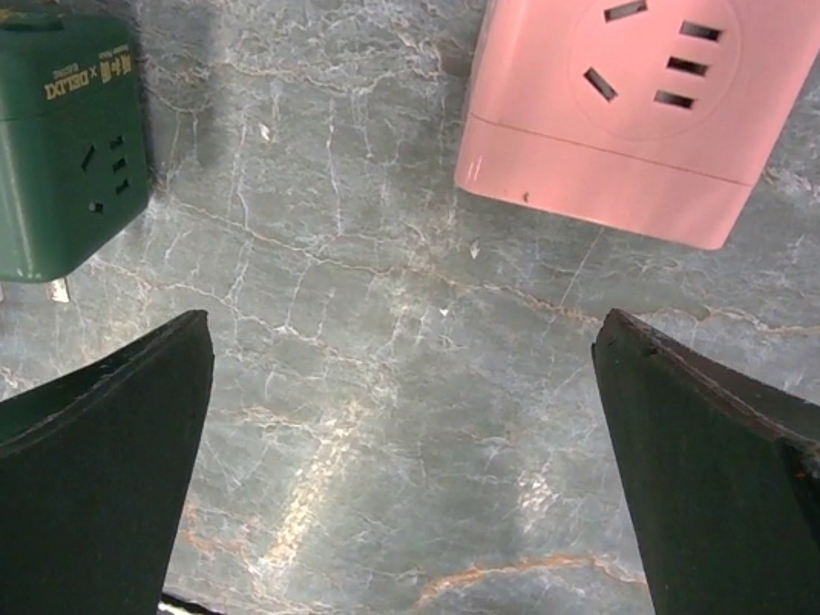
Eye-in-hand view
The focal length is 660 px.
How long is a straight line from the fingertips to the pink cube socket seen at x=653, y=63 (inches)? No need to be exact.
roughly 3 inches
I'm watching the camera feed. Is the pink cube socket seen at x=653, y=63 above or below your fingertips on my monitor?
above
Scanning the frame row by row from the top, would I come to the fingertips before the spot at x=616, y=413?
yes
